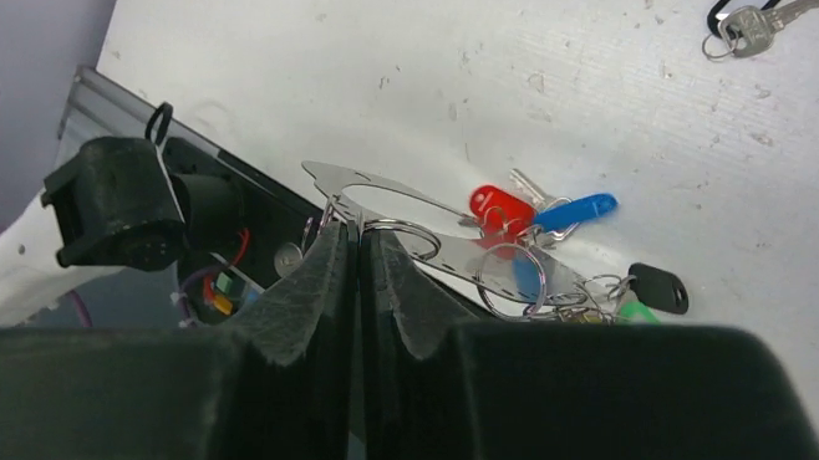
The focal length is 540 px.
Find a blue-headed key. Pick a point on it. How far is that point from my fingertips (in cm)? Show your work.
Where the fingertips would meet: pixel (357, 233), depth: about 14.9 cm
Blue-headed key: pixel (579, 208), depth: about 31.6 cm
Forward = object depth - fingertip depth = 31.6 - 14.9 = 16.7 cm
Right of the fingertips: about 12.7 cm
Down from the fingertips: about 0.6 cm
Total distance = sqrt(forward^2 + right^2 + down^2) = sqrt(16.7^2 + 12.7^2 + 0.6^2) = 21.0 cm
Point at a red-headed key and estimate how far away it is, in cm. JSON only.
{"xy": [500, 205], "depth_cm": 33.6}
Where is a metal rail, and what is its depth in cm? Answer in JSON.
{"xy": [112, 100], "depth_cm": 57.7}
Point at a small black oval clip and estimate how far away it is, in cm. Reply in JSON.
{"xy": [759, 0], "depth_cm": 27.9}
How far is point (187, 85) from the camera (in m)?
0.52
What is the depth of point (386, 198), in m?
0.39
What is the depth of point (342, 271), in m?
0.11
